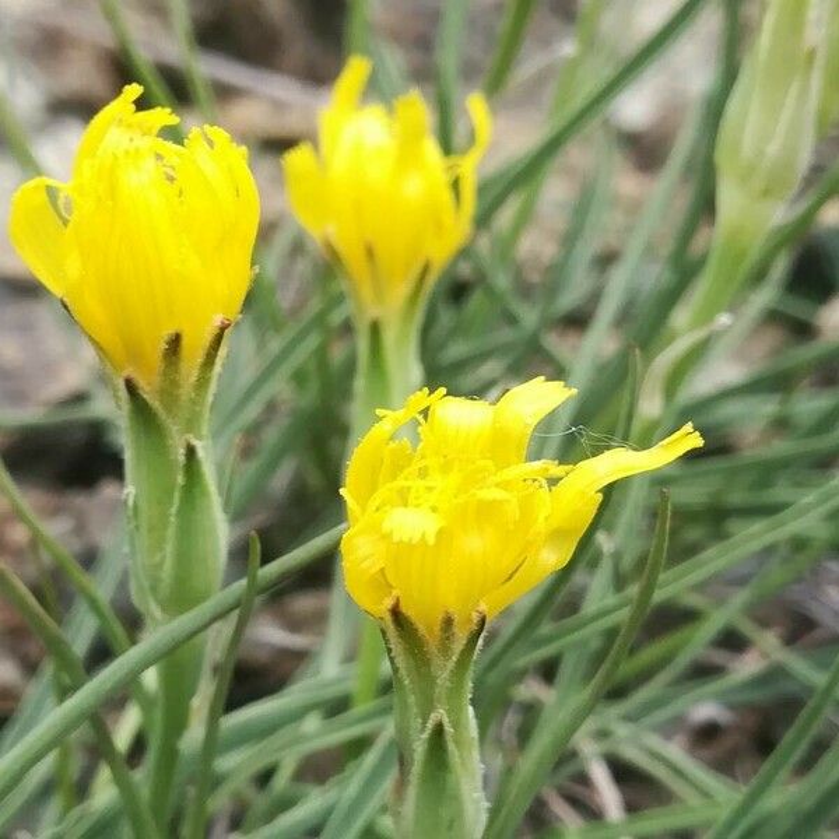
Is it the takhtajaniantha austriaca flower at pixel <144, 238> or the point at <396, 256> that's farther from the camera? It would be the point at <396, 256>.
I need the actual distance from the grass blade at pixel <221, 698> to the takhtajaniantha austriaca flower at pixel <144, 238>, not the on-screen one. About 32mm.
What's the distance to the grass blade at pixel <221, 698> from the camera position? Roughly 133mm from the viewpoint.
